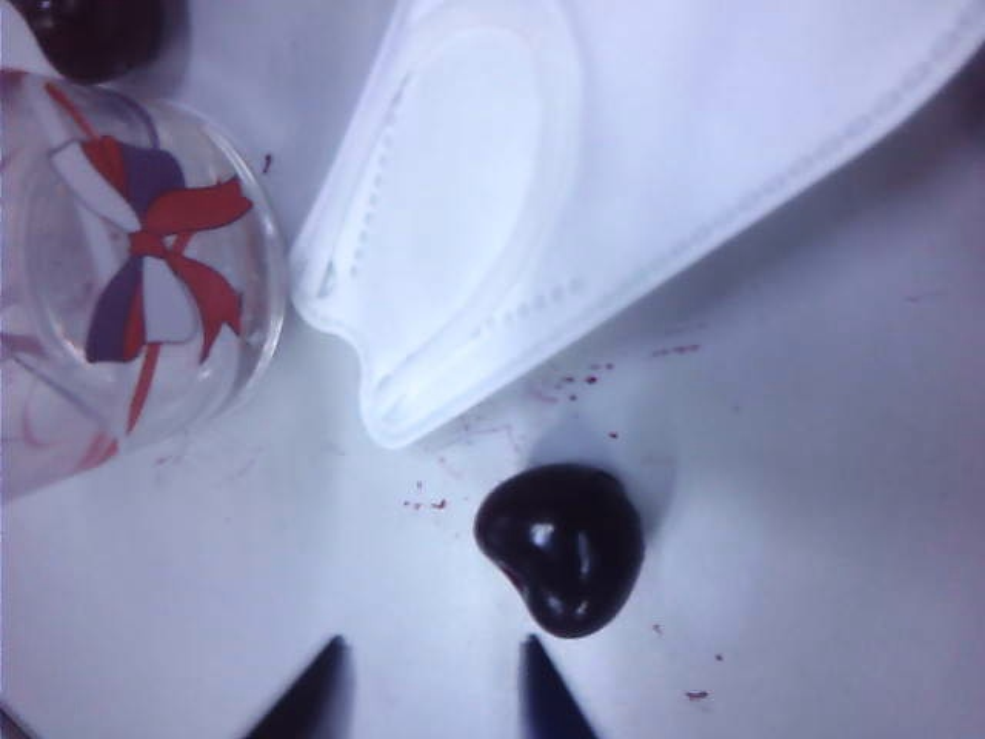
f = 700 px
Query: Distance of the white face mask from the lens? Measure in cm.
Result: approximately 10 cm
Query: Give me the range from the camera to the cherry. Measure in cm.
Result: approximately 12 cm
Query: Is the cherry's width bigger than 5 cm? Return a boolean.
Result: false
